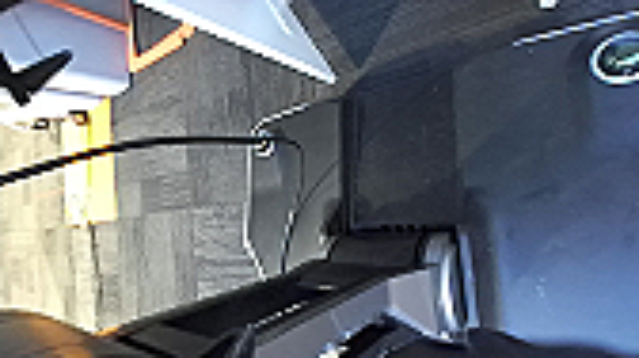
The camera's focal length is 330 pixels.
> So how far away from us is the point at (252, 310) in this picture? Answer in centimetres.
The depth is 31.4 centimetres.
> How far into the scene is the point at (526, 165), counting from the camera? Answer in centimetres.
I'd estimate 41.6 centimetres.
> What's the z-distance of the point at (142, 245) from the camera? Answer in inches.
The depth is 57.1 inches.
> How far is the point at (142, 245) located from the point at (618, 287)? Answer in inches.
approx 60.5 inches
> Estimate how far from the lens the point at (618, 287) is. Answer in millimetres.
That's 353 millimetres.
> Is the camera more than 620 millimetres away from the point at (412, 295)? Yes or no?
no
